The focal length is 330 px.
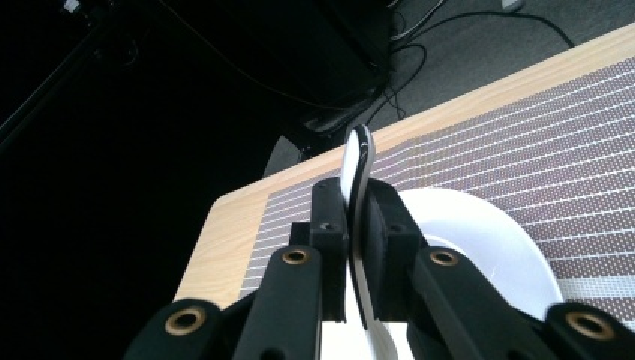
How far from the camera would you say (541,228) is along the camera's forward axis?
0.211 metres

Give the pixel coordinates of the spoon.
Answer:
[358, 156]

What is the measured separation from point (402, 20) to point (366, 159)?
204.1cm

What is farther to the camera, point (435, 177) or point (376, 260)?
point (435, 177)

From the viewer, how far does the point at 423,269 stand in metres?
0.065

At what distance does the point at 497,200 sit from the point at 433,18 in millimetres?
1714

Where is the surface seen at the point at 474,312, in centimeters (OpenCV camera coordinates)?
(2.5, 2.1, 5.2)

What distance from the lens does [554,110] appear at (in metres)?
0.247

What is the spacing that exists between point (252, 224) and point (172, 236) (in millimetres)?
787

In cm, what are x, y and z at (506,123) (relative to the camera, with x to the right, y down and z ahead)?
(15.8, -4.7, 26.9)

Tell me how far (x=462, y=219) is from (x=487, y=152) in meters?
0.068

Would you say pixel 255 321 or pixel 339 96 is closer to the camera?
pixel 255 321

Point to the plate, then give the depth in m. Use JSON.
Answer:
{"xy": [487, 240], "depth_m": 0.222}

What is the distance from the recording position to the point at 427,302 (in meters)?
0.062

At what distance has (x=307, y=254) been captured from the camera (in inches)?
2.76

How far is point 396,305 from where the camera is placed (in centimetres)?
7.5

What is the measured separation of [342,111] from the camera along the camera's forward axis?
174.5 cm

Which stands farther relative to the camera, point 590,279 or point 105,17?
point 105,17

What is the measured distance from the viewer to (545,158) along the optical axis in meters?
0.233
